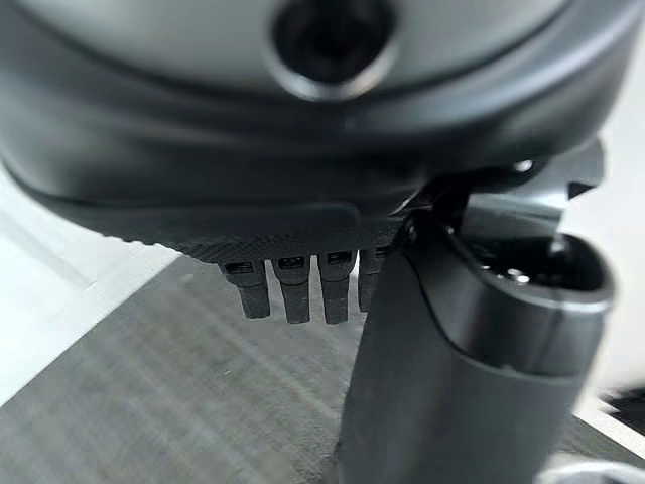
| depth of point column 520, row 122 | 54 mm |
| estimated depth of point column 553, row 403 | 54 mm |
| depth margin point column 139, row 299 over point column 435, row 156 | 526 mm |
| sensor-to-point column 234, row 397 distance | 531 mm |
| sensor-to-point column 350, row 188 distance | 62 mm |
